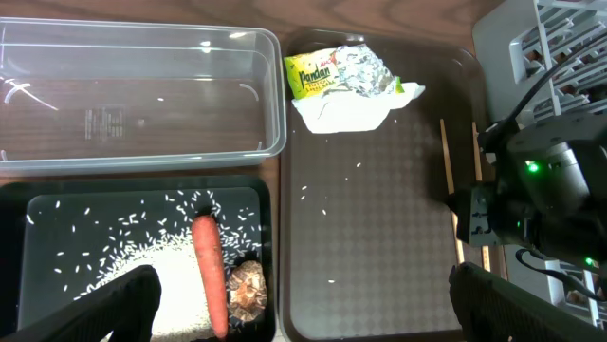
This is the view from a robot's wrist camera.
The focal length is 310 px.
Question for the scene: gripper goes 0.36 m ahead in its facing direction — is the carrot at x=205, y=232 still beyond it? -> no
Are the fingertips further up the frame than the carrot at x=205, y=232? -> no
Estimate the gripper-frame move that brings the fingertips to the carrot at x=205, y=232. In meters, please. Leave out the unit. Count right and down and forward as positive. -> [-0.108, 0.133, 0.198]
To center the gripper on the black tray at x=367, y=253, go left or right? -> right
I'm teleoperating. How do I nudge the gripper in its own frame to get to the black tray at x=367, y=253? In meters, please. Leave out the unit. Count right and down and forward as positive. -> [0.078, 0.191, 0.233]
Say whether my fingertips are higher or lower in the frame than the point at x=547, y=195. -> lower
